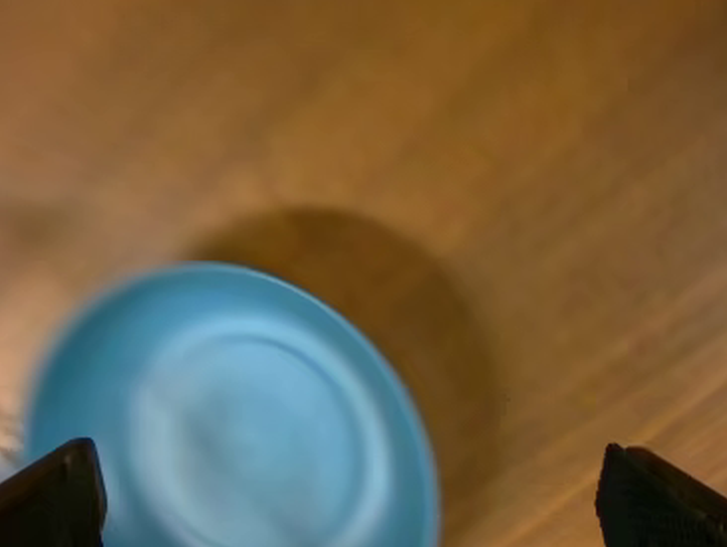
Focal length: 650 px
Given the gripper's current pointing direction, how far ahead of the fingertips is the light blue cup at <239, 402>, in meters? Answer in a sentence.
Looking down the gripper's axis, the fingertips are behind the light blue cup at <239, 402> by 0.189 m.

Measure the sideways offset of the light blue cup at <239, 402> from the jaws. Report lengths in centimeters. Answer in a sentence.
Laterally, the light blue cup at <239, 402> lies away from the gripper tips by 6.6 cm to the left.

